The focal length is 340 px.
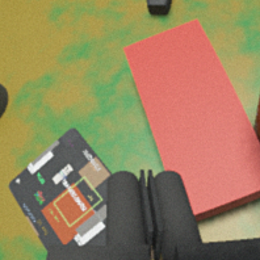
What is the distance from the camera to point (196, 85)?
5.93 inches

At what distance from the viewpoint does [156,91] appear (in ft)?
0.51

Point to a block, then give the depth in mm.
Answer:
[199,119], 144 mm

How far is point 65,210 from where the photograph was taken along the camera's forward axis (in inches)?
6.83

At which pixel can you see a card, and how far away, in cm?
(65,193), 17.7 cm

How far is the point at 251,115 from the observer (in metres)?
0.17

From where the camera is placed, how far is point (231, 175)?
132mm

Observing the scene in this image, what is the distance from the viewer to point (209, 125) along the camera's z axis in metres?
0.14

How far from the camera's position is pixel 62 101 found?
0.656 feet

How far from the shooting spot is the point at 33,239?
17.3 centimetres
